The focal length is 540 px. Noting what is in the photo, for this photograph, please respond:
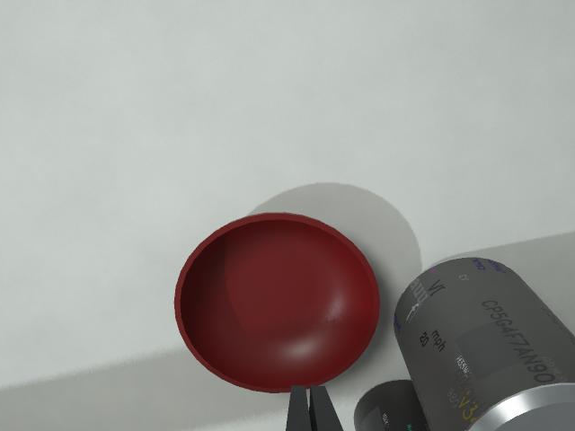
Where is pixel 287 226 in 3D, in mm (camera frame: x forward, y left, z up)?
(270, 0, -6)

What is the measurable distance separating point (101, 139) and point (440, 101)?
16.5cm

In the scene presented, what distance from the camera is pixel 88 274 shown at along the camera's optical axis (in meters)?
0.29

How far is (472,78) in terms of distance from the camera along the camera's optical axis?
0.840 ft

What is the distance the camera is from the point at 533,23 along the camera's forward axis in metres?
0.25

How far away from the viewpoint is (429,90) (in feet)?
0.84

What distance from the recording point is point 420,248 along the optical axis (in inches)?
11.28

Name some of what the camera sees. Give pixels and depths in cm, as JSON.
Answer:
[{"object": "can", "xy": [500, 356], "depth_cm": 20.9}, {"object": "bowl", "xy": [277, 303], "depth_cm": 29.2}]

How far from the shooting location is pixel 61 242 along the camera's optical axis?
0.28 metres

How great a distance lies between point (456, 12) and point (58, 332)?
26.5cm

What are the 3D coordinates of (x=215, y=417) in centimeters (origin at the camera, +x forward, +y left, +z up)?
(32.4, 4.4, -12.3)

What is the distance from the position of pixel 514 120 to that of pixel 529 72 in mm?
23

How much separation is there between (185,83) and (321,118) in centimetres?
6.7

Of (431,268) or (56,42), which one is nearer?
(56,42)

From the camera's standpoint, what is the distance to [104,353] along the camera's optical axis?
0.31 metres

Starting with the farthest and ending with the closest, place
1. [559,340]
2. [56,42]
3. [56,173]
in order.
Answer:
1. [56,173]
2. [56,42]
3. [559,340]

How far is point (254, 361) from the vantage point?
29.3cm

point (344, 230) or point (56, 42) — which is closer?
point (56, 42)
